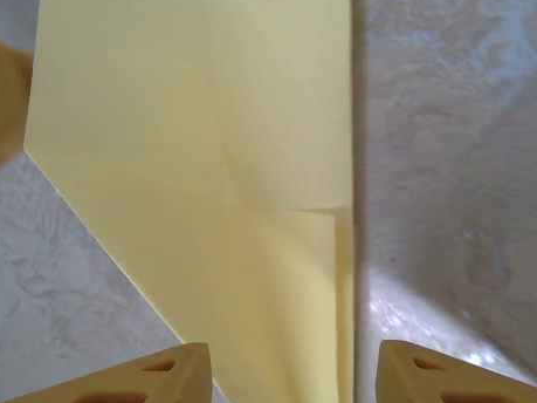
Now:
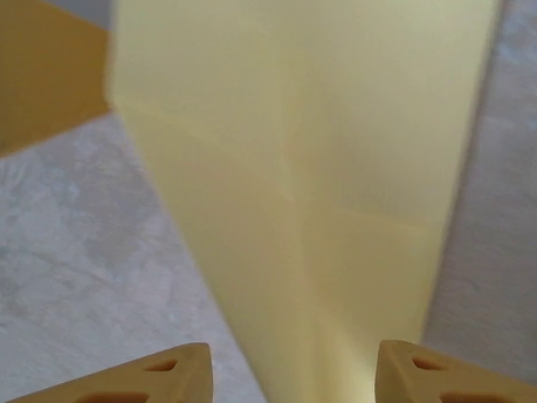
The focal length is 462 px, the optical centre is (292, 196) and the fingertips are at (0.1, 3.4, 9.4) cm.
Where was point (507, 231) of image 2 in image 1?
[405, 202]
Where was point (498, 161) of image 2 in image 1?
[386, 138]
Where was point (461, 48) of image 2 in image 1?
[336, 43]
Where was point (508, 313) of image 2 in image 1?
[422, 279]
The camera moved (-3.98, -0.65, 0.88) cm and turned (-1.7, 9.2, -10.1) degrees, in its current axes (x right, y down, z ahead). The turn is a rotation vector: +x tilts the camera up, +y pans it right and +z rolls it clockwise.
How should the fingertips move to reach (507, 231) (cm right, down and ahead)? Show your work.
Match in image 1: (405, 202)
Lens distortion: small
Corrected for the turn = (405, 202) rotated by (1.7, -9.2, 10.1) degrees = (328, 201)
Disparity in x = 328 - 507 = -179 px
Pixels from centre = 328 - 292 = 36 px
Depth = (focal length * move right - pixels from centre * move ahead) / disparity = (462 * (-3.98) - 36 * 0.88) / (-179) = (-1838.76 - 31.68) / (-179) = -1870.44 / (-179) = 10.4 cm
Right of the camera = (x - centre x) * depth / focal length = (507 - 292) * 10.4 / 462 = 4.8 cm
Down from the camera = (y - centre y) * depth / focal length = (231 - 196) * 10.4 / 462 = 0.8 cm
Offset = (right, down, depth) - fingertips = (4.8, 0.8, 10.4) - (0.1, 3.4, 9.4) = (4.7, -2.6, 1.0) cm
Between the fingers? no
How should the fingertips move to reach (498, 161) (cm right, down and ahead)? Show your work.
Match in image 1: (386, 138)
Lens distortion: small
Corrected for the turn = (386, 138) rotated by (1.7, -9.2, 10.1) degrees = (321, 136)
Disparity in x = 321 - 498 = -177 px
Pixels from centre = 321 - 292 = 29 px
Depth = (focal length * move right - pixels from centre * move ahead) / disparity = (462 * (-3.98) - 29 * 0.88) / (-177) = (-1838.76 - 25.52) / (-177) = -1864.28 / (-177) = 10.5 cm
Right of the camera = (x - centre x) * depth / focal length = (498 - 292) * 10.5 / 462 = 4.7 cm
Down from the camera = (y - centre y) * depth / focal length = (161 - 196) * 10.5 / 462 = -0.8 cm
Offset = (right, down, depth) - fingertips = (4.7, -0.8, 10.5) - (0.1, 3.4, 9.4) = (4.6, -4.2, 1.1) cm
Between the fingers? no
